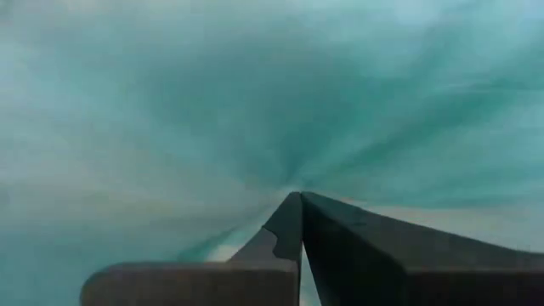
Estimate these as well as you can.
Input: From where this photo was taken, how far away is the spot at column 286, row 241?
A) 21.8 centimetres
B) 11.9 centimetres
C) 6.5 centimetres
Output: C) 6.5 centimetres
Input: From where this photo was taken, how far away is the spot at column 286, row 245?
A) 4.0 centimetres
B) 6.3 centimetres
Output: B) 6.3 centimetres
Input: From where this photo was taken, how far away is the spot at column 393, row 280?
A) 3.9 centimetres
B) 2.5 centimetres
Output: A) 3.9 centimetres
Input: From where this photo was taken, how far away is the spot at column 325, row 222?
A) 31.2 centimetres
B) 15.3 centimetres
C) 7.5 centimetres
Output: C) 7.5 centimetres
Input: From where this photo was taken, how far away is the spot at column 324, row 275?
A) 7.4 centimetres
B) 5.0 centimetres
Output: A) 7.4 centimetres
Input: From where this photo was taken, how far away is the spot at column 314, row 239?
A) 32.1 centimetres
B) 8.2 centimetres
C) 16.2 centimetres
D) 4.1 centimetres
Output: B) 8.2 centimetres
